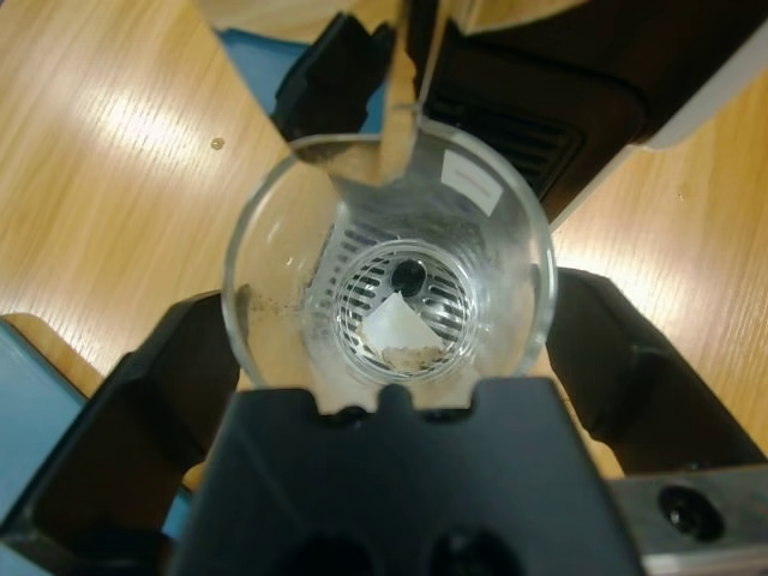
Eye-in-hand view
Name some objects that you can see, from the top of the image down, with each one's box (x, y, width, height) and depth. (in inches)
- white paper piece: [361, 293, 82, 61], 6.0 in
- blue tray: [0, 319, 190, 257], 7.7 in

